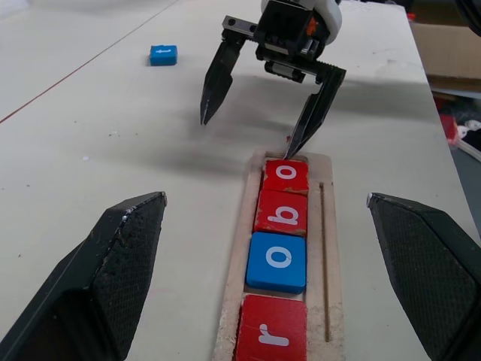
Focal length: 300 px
1. Distance between the blue tile located at 276,266 and the red block located at 273,329 please
Use centimeters.
around 3.2cm
2. Could you estimate how far the red block located at 273,329 is from the camera? Use centimeters.
around 13.5cm
3. Can I get the width of the blue tile located at 276,266? Use centimeters.
around 3.1cm
4. Along the viewing direction, how far away is the blue tile located at 276,266? Use centimeters.
around 15.8cm
